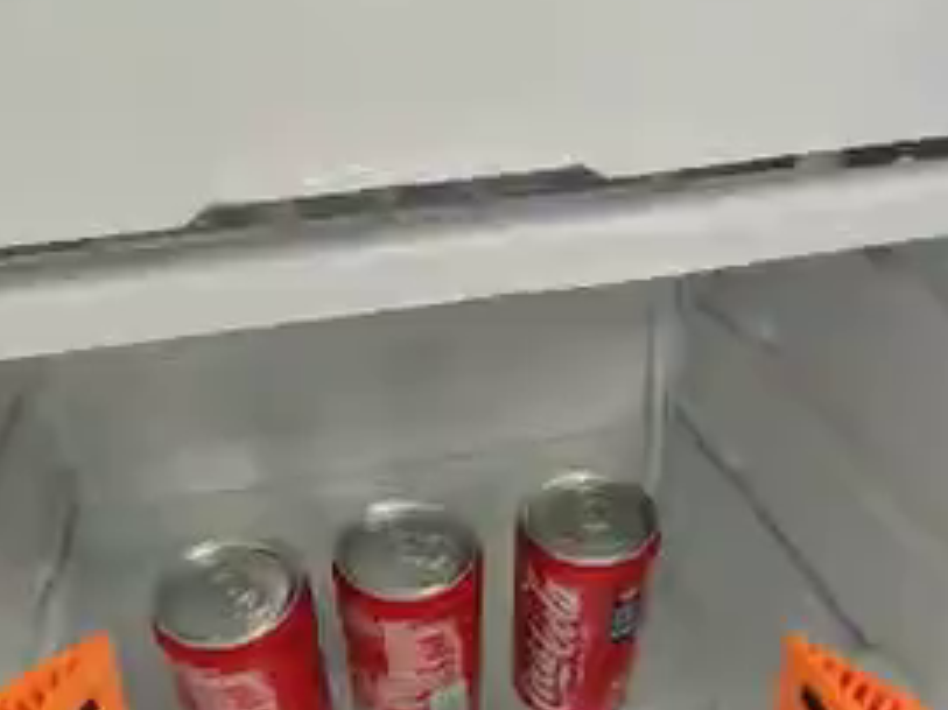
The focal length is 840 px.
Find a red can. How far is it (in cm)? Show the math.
Pixel: (582, 526)
Opposite edges: (516, 593), (642, 603)
Size in the image = √((642 - 516)² + (603 - 593)²) = 126 px
True size ≈ 4.8 cm
Depth = focal length × true size / size in the image = 840 × 4.8 / 126 = 32.0 cm
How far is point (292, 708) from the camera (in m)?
0.316
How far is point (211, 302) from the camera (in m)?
0.181
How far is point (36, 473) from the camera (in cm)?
44.0
